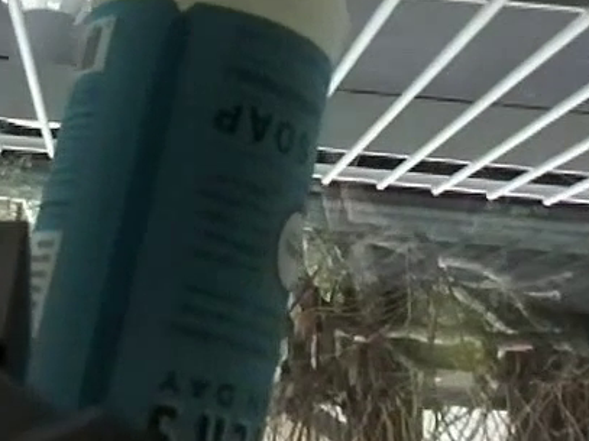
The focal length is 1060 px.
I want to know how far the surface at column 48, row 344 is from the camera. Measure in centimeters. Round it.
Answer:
21cm.
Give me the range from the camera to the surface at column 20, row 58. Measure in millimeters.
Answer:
The depth is 350mm.
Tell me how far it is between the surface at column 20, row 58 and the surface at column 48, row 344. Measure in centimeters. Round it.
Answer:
About 17cm, straight-line.
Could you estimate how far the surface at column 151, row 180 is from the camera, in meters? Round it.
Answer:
Roughly 0.21m from the viewpoint.
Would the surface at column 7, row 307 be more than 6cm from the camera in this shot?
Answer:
Yes.
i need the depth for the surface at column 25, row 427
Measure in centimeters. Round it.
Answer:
10cm.
